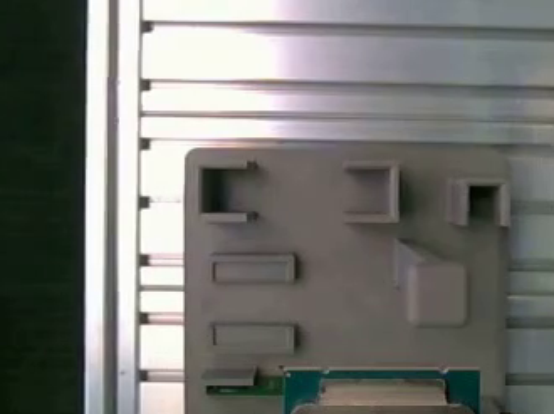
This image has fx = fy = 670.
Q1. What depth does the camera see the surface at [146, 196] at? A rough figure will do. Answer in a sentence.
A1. The distance between the lens and the surface at [146, 196] is 18 inches.

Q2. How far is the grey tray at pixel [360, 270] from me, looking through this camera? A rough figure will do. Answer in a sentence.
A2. Along the camera's viewing axis, the grey tray at pixel [360, 270] is 18 inches out.

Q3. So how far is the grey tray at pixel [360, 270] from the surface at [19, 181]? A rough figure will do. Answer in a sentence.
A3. Taking depth into account, the grey tray at pixel [360, 270] and the surface at [19, 181] are 41 inches apart.

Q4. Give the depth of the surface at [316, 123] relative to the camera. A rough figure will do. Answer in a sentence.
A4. The estimated depth of the surface at [316, 123] from the camera is 18 inches.

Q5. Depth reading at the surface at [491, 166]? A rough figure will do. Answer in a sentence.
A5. The z-distance from the camera to the surface at [491, 166] is 17 inches.

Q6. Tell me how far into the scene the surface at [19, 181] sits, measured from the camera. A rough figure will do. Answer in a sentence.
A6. Along the camera's viewing axis, the surface at [19, 181] is 52 inches out.

